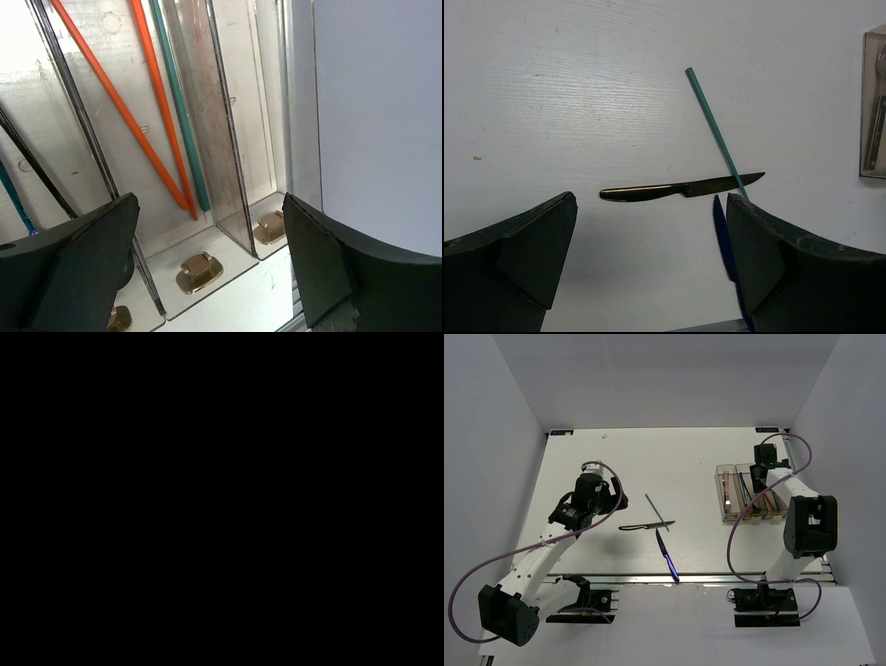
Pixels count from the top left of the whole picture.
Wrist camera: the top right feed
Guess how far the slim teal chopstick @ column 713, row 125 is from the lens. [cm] The estimated depth of the slim teal chopstick @ column 713, row 125 from the camera is 33.5 cm.
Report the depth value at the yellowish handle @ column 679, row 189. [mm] Measured from the camera, the yellowish handle @ column 679, row 189 is 327 mm away.
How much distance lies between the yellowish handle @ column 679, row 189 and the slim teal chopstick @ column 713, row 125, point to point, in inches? The distance of the yellowish handle @ column 679, row 189 from the slim teal chopstick @ column 713, row 125 is about 3.5 in.
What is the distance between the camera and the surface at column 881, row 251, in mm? The surface at column 881, row 251 is at a depth of 443 mm.
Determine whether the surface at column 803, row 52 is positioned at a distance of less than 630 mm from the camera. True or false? True
